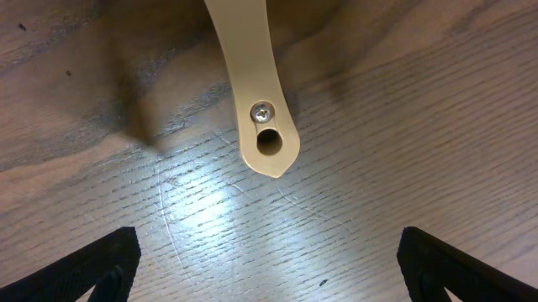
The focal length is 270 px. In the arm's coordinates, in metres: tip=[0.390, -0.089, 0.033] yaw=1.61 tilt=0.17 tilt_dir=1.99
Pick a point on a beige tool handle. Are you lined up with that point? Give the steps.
Beige tool handle: pixel (270, 143)
Going straight down, the gripper lands at: (252, 188)
Offset right in the image ≈ 0.007 m
Offset up in the image ≈ 0.028 m
Image right, in the arm's axes = (cos(yaw), sin(yaw)) = (cos(1.61), sin(1.61)) = (-0.039, 0.999)
Image up, in the arm's axes = (-sin(yaw), cos(yaw)) = (-0.999, -0.039)
Move = offset right * image right + offset up * image up = 0.007 * (-0.039, 0.999) + 0.028 * (-0.999, -0.039) = (-0.028, 0.006) m
New position = tip + move = (0.390, -0.089) + (-0.028, 0.006) = (0.362, -0.083) m
Length of the move = sqrt((-0.028)^2 + 0.006^2) = 0.029 m
Lined up (within 0.02 m)? 0.029 >= 0.02, so no
